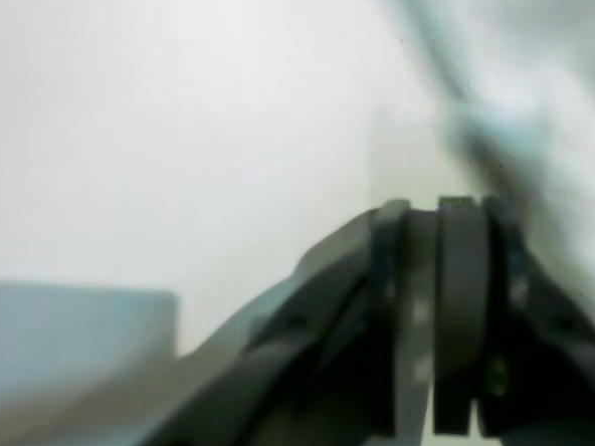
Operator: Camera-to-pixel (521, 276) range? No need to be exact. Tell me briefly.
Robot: The camera depth at pixel (521, 276) is 85 millimetres.
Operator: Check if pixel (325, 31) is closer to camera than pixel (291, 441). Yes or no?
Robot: No
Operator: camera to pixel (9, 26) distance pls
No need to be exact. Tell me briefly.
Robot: Looking through the camera, pixel (9, 26) is about 101 millimetres away.
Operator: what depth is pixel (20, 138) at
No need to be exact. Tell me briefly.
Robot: Pixel (20, 138) has a depth from the camera of 102 millimetres.
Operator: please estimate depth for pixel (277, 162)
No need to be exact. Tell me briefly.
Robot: The picture puts pixel (277, 162) at a depth of 110 millimetres.
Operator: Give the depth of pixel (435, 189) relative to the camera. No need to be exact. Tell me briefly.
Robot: Along the camera's viewing axis, pixel (435, 189) is 115 millimetres out.
